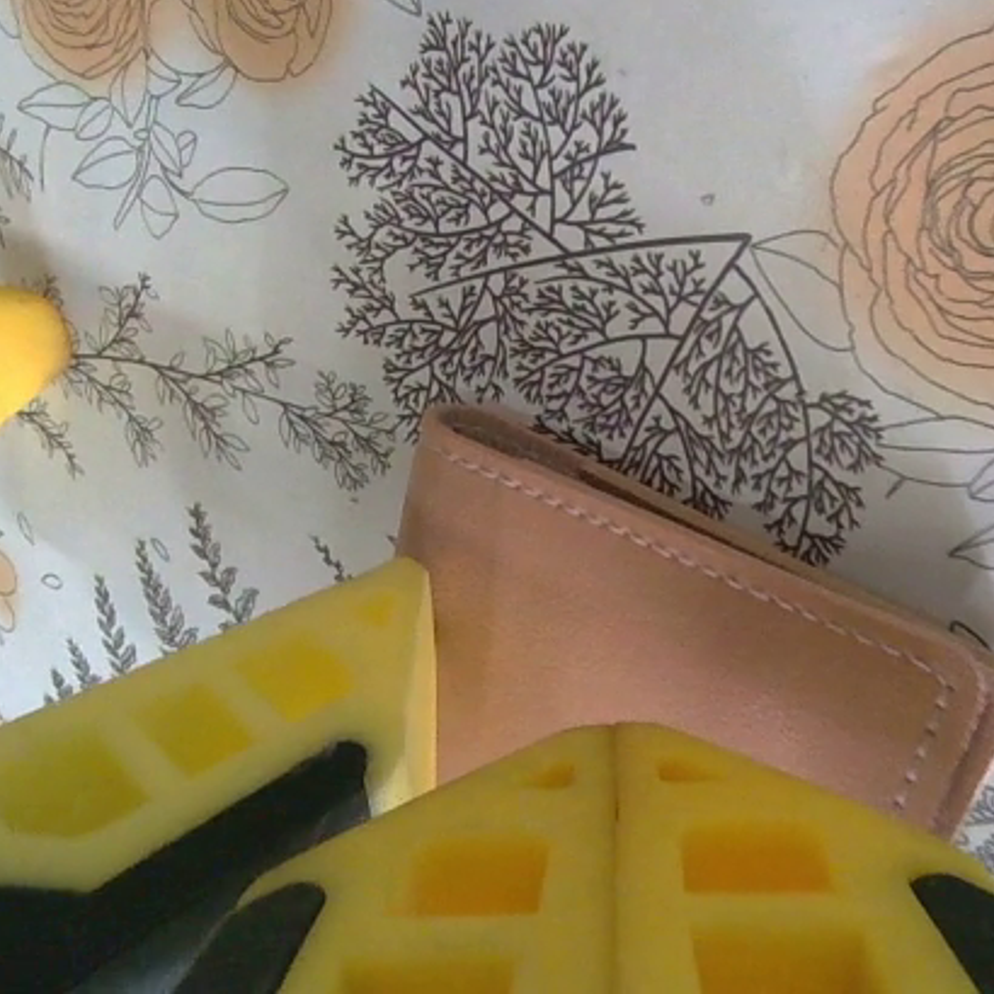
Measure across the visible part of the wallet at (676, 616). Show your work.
True size ~ 6.7 cm
Edges: (431, 591), (984, 648)
Size in the image = sqrt((984 - 431)**2 + (648 - 591)**2) = 556 px
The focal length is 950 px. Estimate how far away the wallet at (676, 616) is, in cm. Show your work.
Distance = focal length * true size / size in the image = 950 * 6.7 / 556 = 11.4 cm
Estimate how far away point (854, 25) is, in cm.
9.8
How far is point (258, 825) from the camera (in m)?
0.078
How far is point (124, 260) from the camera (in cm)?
16.1
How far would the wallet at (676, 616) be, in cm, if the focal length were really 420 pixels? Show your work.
Distance = focal length * true size / size in the image = 420 * 6.7 / 556 = 5.1 cm
